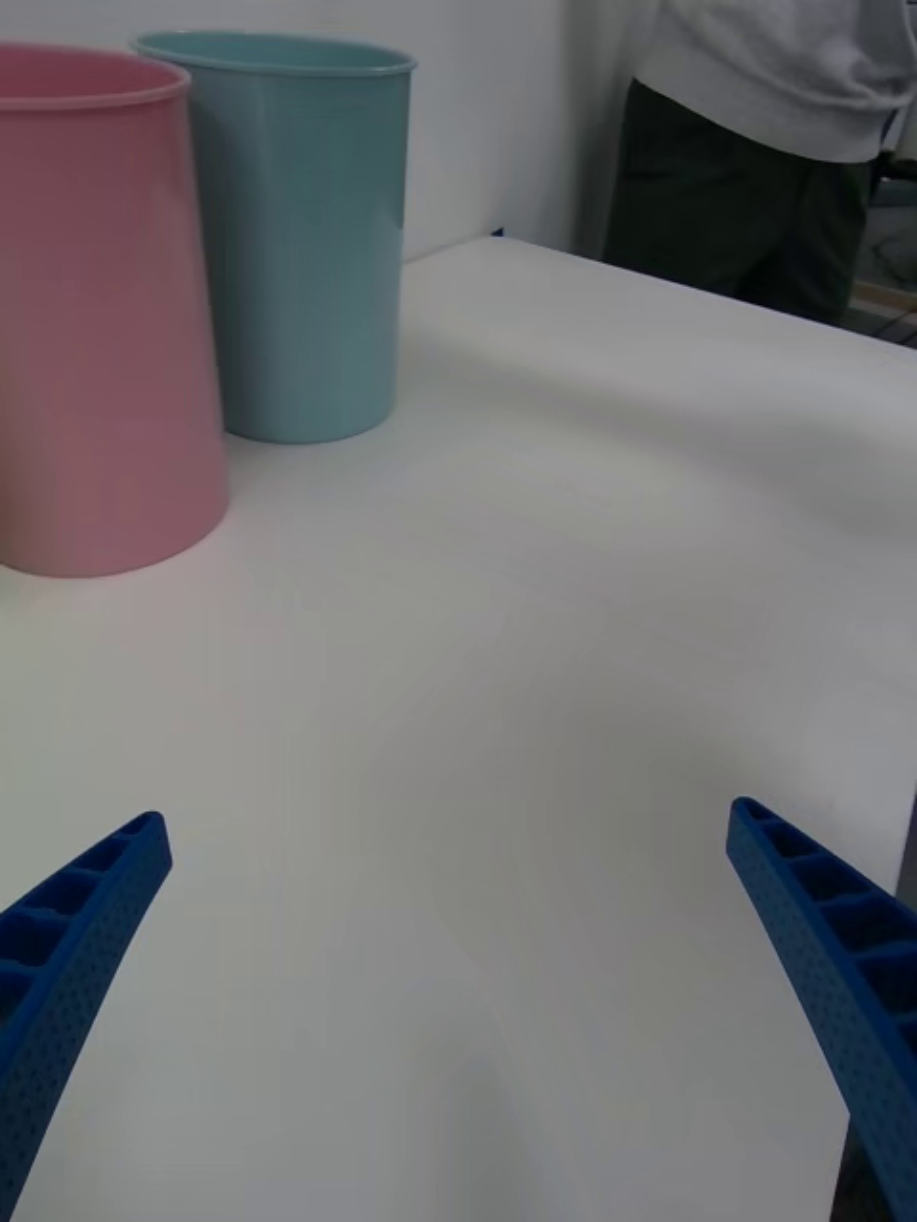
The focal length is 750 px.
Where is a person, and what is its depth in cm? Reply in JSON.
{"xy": [767, 134], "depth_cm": 92.8}
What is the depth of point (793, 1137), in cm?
25.1
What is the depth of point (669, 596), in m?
0.436
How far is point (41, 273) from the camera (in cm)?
28.2
